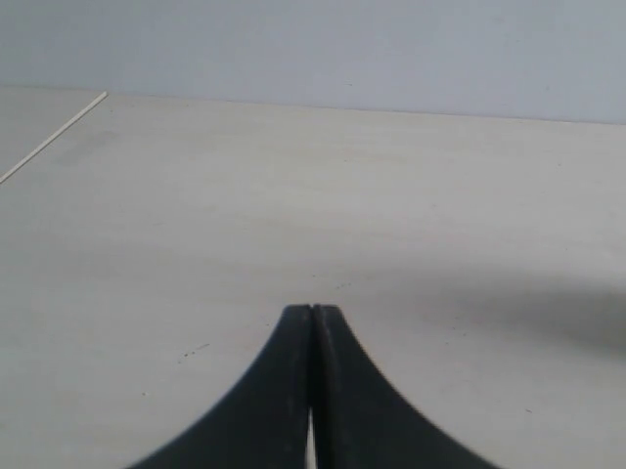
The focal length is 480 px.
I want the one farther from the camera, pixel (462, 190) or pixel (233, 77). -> pixel (233, 77)
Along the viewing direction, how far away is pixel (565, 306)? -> roughly 36.8 cm
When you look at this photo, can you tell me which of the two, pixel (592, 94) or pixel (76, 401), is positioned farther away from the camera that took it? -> pixel (592, 94)
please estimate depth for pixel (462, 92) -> roughly 64.2 cm
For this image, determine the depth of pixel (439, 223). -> roughly 45.2 cm
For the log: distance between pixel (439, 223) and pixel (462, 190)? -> roughly 7.0 cm
